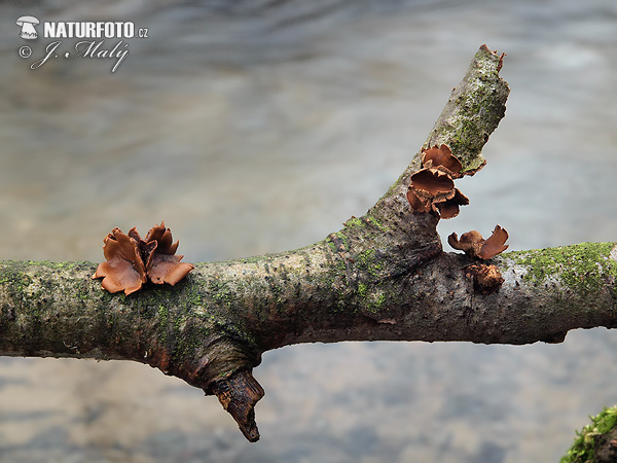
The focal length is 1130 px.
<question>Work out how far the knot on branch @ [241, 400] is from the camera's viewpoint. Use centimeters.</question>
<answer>Somewhere near 23.5 centimeters.</answer>
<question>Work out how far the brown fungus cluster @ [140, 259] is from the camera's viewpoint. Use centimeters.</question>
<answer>Somewhere near 23.2 centimeters.</answer>
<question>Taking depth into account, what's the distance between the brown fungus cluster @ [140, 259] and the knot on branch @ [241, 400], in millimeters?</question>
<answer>Best guess: 36 millimeters.</answer>
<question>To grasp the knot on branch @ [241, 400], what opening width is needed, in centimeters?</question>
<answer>Around 0.9 centimeters, I'd say.</answer>
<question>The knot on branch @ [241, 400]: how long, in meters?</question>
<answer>Somewhere around 0.015 meters.</answer>
